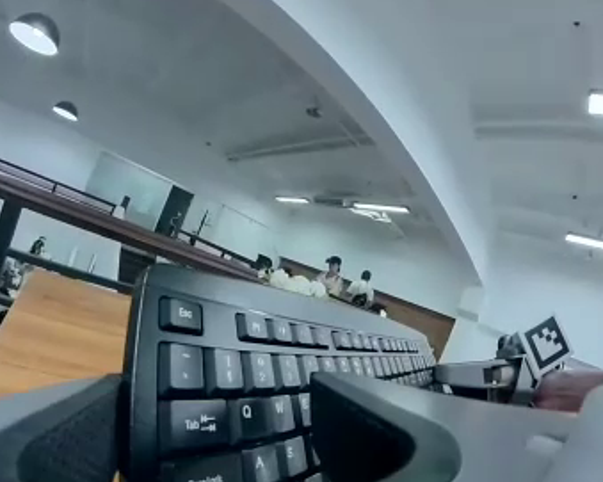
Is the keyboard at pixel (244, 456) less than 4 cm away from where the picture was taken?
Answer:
No
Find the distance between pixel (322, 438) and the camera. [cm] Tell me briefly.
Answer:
Pixel (322, 438) sits 8.8 cm from the camera.
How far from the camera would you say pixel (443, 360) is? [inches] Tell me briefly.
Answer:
The estimated depth of pixel (443, 360) from the camera is 191.9 in.
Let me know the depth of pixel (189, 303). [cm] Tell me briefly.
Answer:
Pixel (189, 303) is at a depth of 9.8 cm.
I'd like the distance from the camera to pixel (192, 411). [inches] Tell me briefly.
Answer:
The estimated depth of pixel (192, 411) from the camera is 3.1 in.
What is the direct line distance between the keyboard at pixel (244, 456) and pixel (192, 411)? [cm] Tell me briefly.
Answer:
The 3D distance between the keyboard at pixel (244, 456) and pixel (192, 411) comes to 2.8 cm.
